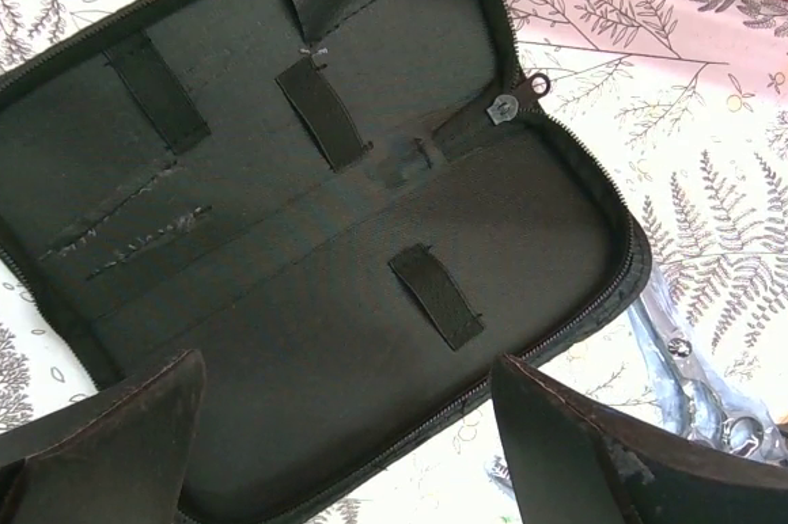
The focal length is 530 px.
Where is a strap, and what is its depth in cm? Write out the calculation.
Position in the image: (135, 59)
Edge pixels: (138, 106), (178, 80)
Size in pixels = sqrt((178 - 138)^2 + (106 - 80)^2) = 48 px
Actual size: about 1.7 cm
Distance = focal length * actual size / size in pixels = 530 * 1.7 / 48 = 18.8 cm
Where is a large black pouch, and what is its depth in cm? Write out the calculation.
Position in the image: (306, 178)
Edge pixels: (72, 349), (517, 59)
Size in pixels = sqrt((517 - 72)^2 + (349 - 59)^2) = 531 px
Actual size: about 21.0 cm
Distance = focal length * actual size / size in pixels = 530 * 21.0 / 531 = 21.0 cm
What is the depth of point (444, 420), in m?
0.197
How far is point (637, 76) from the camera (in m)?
0.240
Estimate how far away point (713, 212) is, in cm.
25.8
